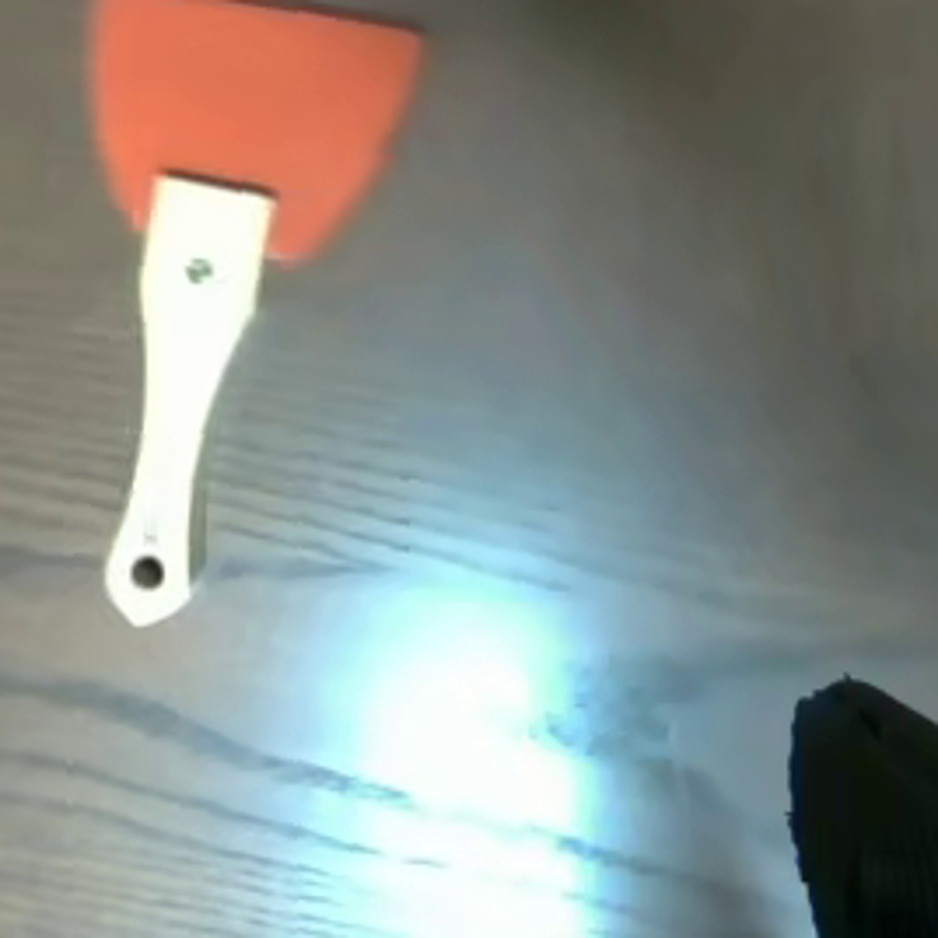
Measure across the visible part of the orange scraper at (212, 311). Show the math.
Actual span ≈ 17.9 cm
Endpoints: (163, 618), (262, 3)
Span in pixels = sqrt((262 - 163)^2 + (618 - 3)^2) = 623 px
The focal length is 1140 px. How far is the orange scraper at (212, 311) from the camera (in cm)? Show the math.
Depth = focal length * actual span / span in pixels = 1140 * 17.9 / 623 = 32.8 cm
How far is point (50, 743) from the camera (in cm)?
35.8
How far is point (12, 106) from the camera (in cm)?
34.6
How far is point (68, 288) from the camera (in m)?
0.346
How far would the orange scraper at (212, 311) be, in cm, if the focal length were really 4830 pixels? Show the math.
Depth = focal length * actual span / span in pixels = 4830 * 17.9 / 623 = 138.8 cm
